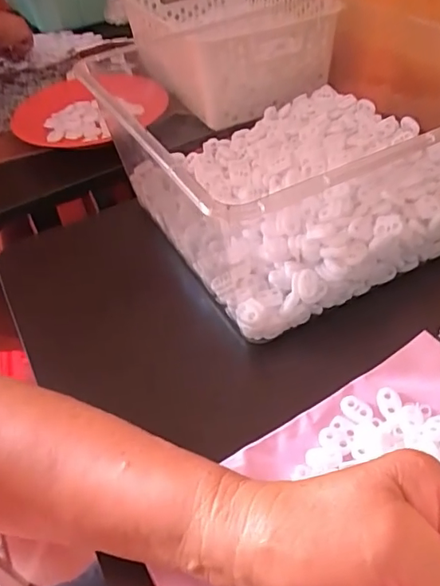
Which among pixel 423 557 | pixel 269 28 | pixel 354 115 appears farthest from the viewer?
pixel 269 28

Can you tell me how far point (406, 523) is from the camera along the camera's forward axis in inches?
7.12

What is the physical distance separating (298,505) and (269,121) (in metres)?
0.467

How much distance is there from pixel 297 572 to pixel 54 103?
0.682 metres

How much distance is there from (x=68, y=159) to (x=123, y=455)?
1.545ft

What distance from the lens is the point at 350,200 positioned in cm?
41.2

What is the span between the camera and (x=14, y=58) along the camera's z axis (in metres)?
0.858

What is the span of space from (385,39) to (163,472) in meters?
0.596

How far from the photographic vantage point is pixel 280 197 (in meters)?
0.284

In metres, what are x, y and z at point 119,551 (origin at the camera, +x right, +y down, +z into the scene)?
(-0.050, 0.131, 0.255)

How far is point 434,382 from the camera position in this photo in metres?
0.345

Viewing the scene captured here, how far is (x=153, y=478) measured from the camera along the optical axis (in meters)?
0.238

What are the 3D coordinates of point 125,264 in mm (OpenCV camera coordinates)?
(-96, -28, 534)

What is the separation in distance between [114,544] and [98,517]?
1.7 centimetres

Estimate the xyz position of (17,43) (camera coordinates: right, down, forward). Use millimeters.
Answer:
(-311, -385, 830)

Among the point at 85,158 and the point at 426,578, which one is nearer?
the point at 426,578

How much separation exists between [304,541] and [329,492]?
0.021 metres

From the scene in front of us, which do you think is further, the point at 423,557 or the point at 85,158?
the point at 85,158

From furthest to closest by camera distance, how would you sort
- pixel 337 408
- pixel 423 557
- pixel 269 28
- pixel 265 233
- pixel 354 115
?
pixel 269 28
pixel 354 115
pixel 265 233
pixel 337 408
pixel 423 557

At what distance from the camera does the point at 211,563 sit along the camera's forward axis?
21.5cm

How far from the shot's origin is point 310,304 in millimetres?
387

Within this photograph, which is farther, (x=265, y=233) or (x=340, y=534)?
(x=265, y=233)

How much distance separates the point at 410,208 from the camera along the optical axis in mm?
422
